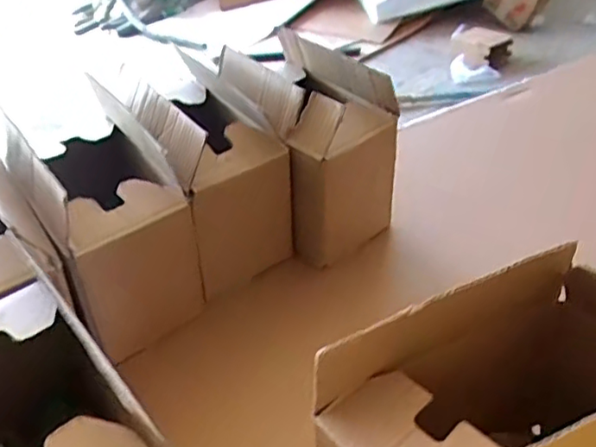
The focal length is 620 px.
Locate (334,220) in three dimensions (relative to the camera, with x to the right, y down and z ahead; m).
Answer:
(0.046, -0.004, 0.768)

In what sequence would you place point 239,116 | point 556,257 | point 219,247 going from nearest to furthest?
point 556,257
point 219,247
point 239,116

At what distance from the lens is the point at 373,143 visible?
0.764 metres

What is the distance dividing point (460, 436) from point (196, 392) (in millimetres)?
487

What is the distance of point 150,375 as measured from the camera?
2.545 feet

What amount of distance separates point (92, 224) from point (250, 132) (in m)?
0.222

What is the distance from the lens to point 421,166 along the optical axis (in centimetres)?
118.5

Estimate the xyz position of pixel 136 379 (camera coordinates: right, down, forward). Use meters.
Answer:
(-0.200, 0.194, 0.770)

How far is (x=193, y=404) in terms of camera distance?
801 millimetres

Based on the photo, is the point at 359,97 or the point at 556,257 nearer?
the point at 556,257

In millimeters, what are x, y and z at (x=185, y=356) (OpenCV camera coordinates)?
(-144, 170, 790)

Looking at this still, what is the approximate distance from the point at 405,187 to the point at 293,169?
0.565 meters

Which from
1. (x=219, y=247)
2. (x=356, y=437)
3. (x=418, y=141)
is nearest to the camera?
(x=356, y=437)

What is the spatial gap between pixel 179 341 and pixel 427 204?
0.746m

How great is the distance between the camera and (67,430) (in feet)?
1.302

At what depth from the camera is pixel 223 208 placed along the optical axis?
2.280 feet

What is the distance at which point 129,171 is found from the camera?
2.431 feet

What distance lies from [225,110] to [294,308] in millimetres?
273

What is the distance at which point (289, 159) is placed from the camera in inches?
28.17

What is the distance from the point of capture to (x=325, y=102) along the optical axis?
678 millimetres

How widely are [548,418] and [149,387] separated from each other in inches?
18.35

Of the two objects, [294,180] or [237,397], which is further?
[237,397]
